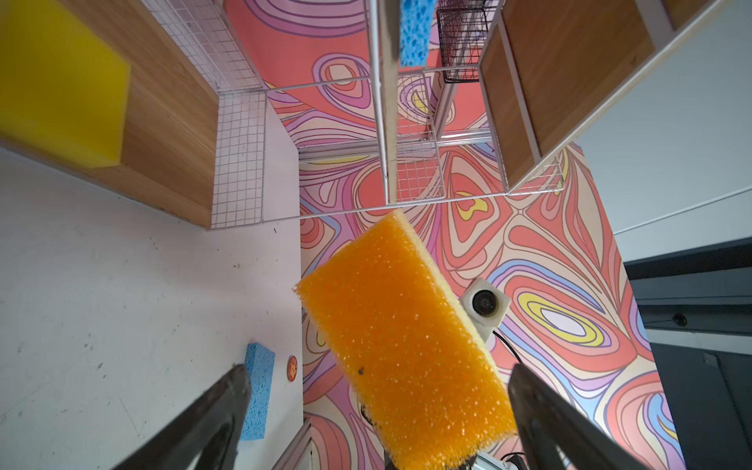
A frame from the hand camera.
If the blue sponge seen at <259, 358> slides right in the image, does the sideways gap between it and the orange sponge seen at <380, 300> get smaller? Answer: Yes
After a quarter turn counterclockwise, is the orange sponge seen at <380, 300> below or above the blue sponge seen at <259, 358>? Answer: Above
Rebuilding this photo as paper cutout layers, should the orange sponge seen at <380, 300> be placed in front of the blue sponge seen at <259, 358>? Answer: Yes
